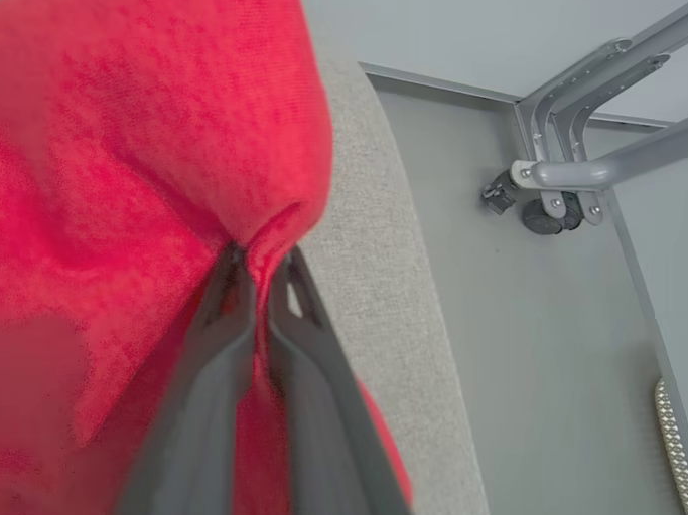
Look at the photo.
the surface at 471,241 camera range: 0.719 m
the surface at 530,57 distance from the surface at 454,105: 0.114 m
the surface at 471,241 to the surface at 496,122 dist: 0.204 m
